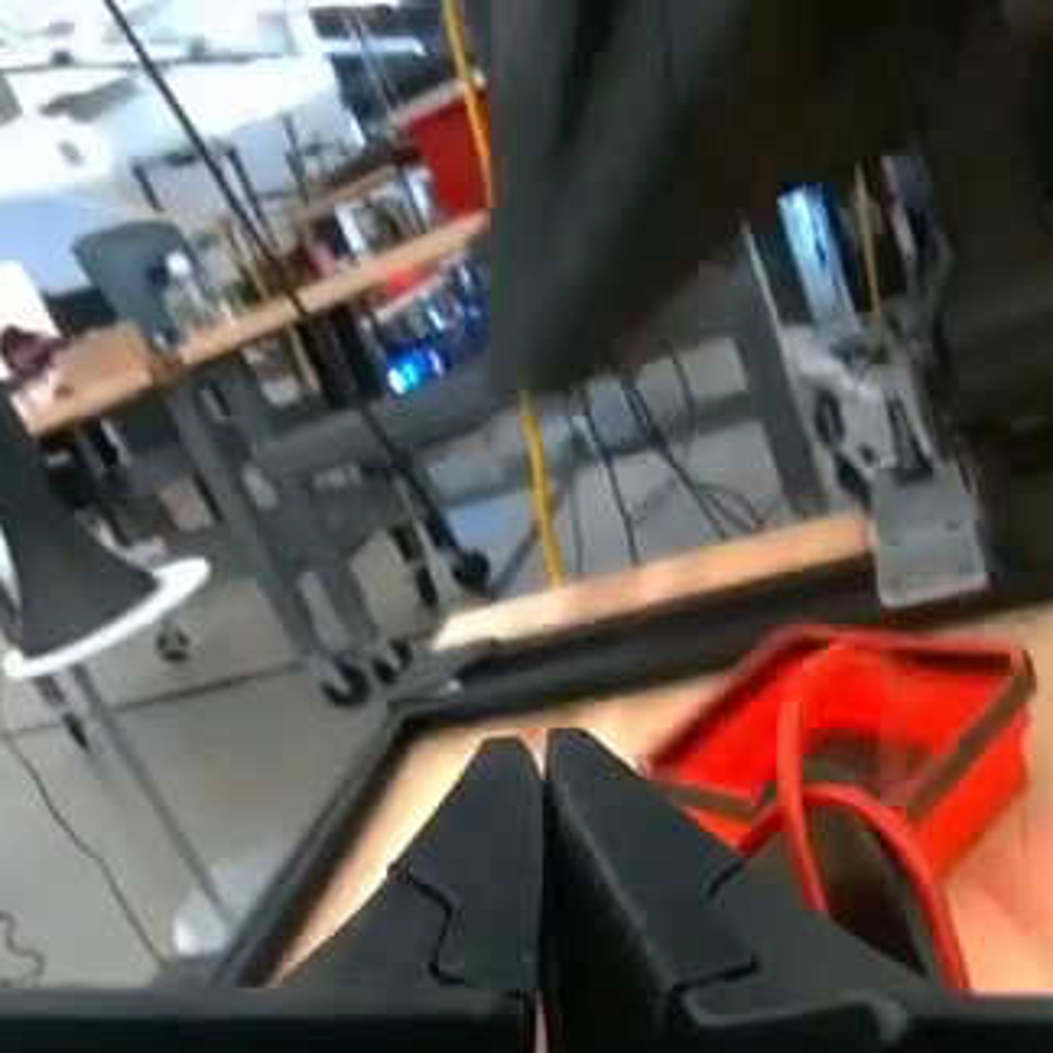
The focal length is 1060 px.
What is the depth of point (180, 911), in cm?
213.5
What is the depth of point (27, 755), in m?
3.448
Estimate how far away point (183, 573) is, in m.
1.874
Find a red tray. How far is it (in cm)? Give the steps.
Location: (918, 713)
Endpoints: (685, 724), (1024, 766)
Apparent size = √((1024 − 685)² + (766 − 724)²) = 342 px
Real size ≈ 12.5 cm
Depth = focal length × real size / apparent size = 1060 × 12.5 / 342 = 38.7 cm
